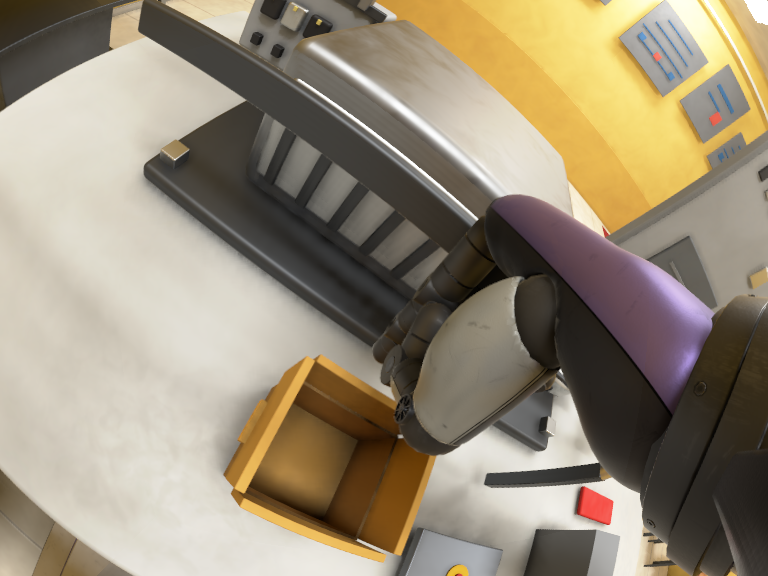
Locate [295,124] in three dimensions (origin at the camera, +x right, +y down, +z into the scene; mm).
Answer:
(-71, -131, 242)

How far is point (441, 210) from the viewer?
10.10 inches

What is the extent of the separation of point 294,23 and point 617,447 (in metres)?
0.720

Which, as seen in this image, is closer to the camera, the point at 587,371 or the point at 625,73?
the point at 587,371

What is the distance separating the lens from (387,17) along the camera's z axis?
489mm

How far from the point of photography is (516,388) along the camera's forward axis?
124 mm

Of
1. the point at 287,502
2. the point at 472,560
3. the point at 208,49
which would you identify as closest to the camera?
the point at 208,49

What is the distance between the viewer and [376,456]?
33.6cm

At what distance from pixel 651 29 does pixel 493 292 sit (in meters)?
5.198

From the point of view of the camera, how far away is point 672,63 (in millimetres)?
2538

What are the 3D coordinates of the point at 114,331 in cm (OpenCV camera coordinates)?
(-30.2, 4.9, 29.2)

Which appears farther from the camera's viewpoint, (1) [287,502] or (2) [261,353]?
(2) [261,353]

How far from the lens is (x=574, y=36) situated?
3058 mm

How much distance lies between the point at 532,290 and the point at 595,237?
35 millimetres

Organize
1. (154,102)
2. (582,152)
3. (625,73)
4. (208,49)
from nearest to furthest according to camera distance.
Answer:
(208,49) → (154,102) → (625,73) → (582,152)

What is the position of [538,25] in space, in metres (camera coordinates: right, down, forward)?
(2.025, -3.441, 3.158)

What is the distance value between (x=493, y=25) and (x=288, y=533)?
16.639 feet

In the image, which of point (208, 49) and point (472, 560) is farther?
point (472, 560)

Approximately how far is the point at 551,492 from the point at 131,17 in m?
3.460

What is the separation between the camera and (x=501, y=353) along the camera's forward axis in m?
0.122

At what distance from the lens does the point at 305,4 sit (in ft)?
1.503

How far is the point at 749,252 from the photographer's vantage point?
3.239 ft

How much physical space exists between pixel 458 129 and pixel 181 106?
47.3 centimetres
